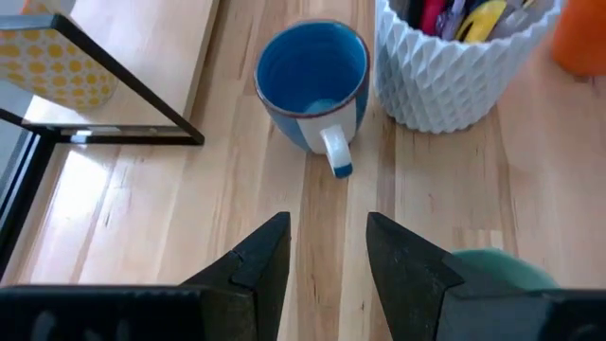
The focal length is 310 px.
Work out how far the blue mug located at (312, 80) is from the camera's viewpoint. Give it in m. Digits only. 0.284
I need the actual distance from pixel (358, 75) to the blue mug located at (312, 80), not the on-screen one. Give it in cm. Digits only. 5.1
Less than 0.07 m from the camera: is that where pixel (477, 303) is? yes
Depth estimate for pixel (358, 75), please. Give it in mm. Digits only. 247
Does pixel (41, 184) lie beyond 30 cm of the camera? yes
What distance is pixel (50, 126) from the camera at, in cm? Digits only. 33.4
